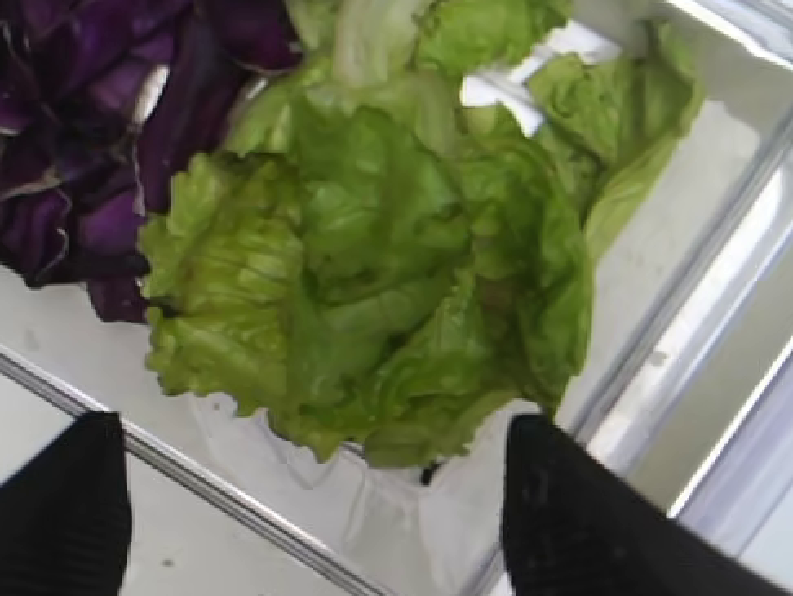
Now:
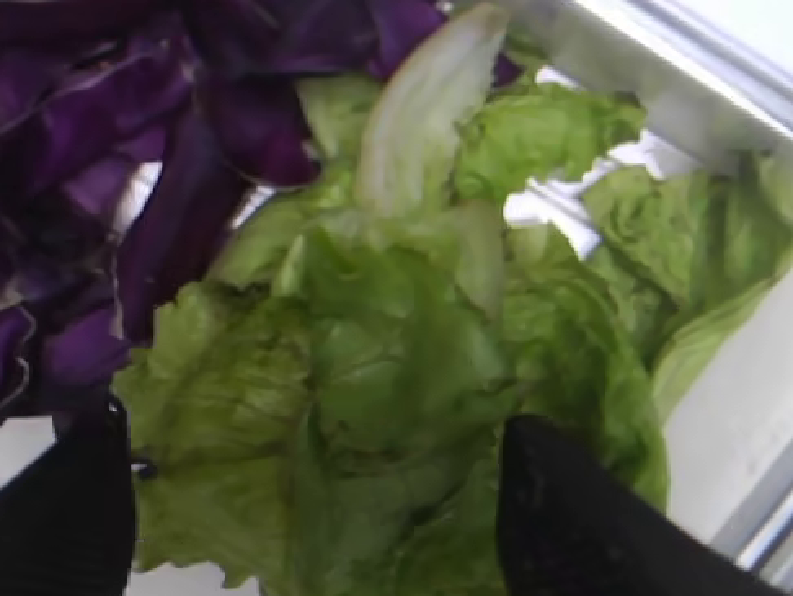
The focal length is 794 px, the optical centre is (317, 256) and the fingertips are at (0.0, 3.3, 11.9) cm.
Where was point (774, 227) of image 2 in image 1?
[676, 87]
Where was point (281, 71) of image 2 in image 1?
out of view
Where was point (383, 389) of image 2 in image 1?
[360, 232]
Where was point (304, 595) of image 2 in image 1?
[303, 412]
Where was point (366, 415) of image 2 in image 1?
[346, 249]
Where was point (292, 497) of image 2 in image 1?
[290, 329]
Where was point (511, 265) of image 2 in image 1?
[466, 137]
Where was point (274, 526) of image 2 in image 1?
[276, 353]
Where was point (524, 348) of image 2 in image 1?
[480, 207]
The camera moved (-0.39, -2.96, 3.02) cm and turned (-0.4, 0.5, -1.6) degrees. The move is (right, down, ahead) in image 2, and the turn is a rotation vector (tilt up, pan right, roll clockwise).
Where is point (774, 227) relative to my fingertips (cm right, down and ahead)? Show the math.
Same point in image 1: (676, 87)
Lens distortion: small
Without the rotation = (676, 87) rotated by (0.4, -0.5, 1.6) degrees = (673, 92)
Shift in y = 92 - 227 = -135 px
Pixels from centre = 92 - 256 = -164 px
Depth = (focal length · move down - pixels from centre · move ahead) / shift = (794 · (-2.96) - (-164) · 3.02) / (-135) = (-2350.24 - (-495.28)) / (-135) = -1854.96 / (-135) = 13.7 cm
Right of the camera = (x - centre x) · depth / focal length = (774 - 317) · 13.7 / 794 = 7.9 cm
Down from the camera = (y - centre y) · depth / focal length = (227 - 256) · 13.7 / 794 = -0.5 cm
Offset = (right, down, depth) - fingertips = (7.9, -0.5, 13.7) - (0.0, 3.3, 11.9) = (7.9, -3.8, 1.8) cm
Between the fingers? no
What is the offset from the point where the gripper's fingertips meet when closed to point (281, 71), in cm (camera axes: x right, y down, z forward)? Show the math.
Same point in image 1: out of view, so can't triangulate
Depth ≈ 14.0 cm
Right of the camera = (x - centre x) · depth / focal length = (281 - 317) · 14.0 / 794 = -0.6 cm
Down from the camera = (y - centre y) · depth / focal length = (71 - 256) · 14.0 / 794 = -3.3 cm
Offset = (right, down, depth) - fingertips = (-0.6, -3.3, 14.0) - (0.0, 3.3, 11.9) = (-0.6, -6.6, 2.1) cm
Between the fingers? no
